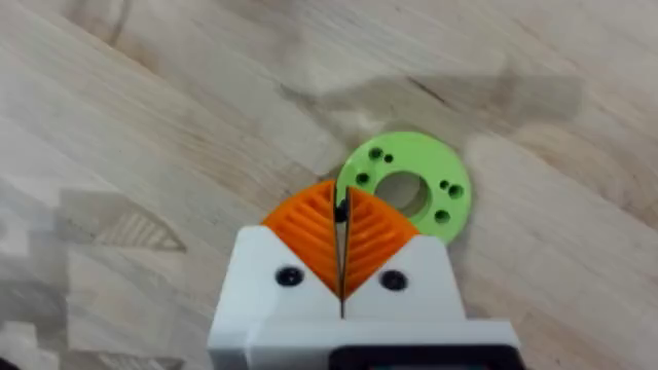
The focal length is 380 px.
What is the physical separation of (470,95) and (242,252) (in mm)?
192

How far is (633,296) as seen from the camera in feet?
0.873

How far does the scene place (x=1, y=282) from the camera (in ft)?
1.019

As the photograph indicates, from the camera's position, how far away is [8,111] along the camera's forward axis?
11.43 inches

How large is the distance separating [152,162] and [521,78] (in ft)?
0.893

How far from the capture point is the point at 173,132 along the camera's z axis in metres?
0.281

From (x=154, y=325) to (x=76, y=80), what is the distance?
0.200 meters

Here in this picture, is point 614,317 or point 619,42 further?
point 614,317

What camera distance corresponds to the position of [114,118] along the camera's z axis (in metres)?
0.283

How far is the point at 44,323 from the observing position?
1.024 feet

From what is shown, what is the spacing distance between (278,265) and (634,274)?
10.45 inches

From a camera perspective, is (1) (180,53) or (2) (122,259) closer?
(1) (180,53)

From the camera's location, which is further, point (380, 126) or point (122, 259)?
point (122, 259)

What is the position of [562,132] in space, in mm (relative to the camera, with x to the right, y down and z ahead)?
(157, -32, 256)

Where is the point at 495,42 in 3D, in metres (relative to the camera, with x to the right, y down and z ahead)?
(0.109, -0.092, 0.253)

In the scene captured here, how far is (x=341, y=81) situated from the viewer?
26.5cm

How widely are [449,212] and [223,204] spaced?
164mm

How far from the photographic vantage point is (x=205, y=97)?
0.275 meters

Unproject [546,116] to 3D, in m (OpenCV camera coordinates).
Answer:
(0.145, -0.043, 0.256)

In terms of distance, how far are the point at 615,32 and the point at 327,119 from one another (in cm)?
19.8

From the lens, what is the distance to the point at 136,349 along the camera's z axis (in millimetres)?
308
